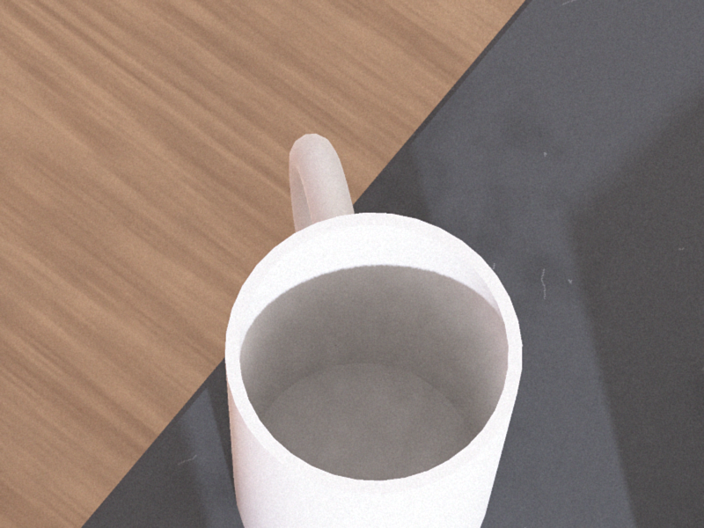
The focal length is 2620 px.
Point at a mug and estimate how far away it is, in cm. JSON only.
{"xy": [367, 368], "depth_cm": 67.9}
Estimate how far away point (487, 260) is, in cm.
69.4
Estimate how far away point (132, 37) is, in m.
1.39
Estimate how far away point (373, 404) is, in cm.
67.5
